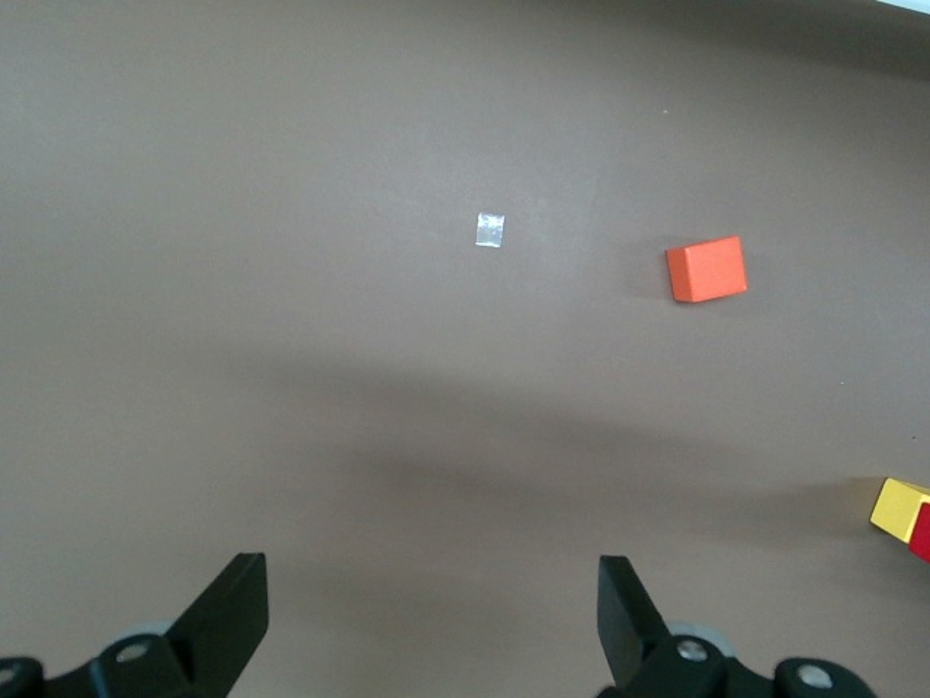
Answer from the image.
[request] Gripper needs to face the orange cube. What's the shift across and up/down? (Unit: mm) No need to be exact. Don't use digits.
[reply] right: two hundred eighteen millimetres; up: one hundred nine millimetres
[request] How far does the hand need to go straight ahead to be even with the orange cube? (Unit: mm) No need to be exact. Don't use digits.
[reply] three hundred thirty-seven millimetres
